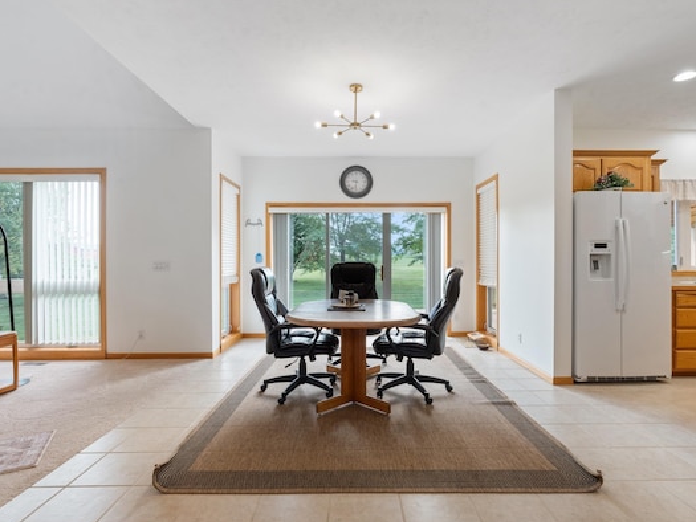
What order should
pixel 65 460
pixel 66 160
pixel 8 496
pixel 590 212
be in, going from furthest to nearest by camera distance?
pixel 66 160, pixel 590 212, pixel 65 460, pixel 8 496

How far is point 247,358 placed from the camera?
485 centimetres

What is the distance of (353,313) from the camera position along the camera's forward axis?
323 cm

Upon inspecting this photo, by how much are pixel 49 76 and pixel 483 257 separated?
5.56 meters

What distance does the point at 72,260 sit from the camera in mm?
5040

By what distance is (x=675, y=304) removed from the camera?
3948 millimetres

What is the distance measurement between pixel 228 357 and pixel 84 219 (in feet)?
7.96

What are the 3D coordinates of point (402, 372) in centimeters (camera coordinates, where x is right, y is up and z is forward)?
(55, -112, 404)

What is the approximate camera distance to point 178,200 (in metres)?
4.90

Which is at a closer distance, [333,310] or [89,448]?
[89,448]

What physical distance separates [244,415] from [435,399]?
1528mm

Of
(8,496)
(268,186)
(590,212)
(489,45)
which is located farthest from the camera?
(268,186)

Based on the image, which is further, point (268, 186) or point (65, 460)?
point (268, 186)

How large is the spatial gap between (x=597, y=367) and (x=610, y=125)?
112 inches

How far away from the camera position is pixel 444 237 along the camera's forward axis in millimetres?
6200

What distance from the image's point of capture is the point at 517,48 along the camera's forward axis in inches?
116

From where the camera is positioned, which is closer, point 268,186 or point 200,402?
point 200,402

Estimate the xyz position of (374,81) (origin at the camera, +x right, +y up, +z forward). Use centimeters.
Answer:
(23, 154, 355)

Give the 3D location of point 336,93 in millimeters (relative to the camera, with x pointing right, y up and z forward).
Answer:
(-105, 1540, 3798)

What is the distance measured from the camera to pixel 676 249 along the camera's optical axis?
4849 millimetres

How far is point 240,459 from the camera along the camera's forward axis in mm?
2358

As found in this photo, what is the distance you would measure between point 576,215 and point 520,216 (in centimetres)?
77

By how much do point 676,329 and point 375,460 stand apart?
3528 millimetres
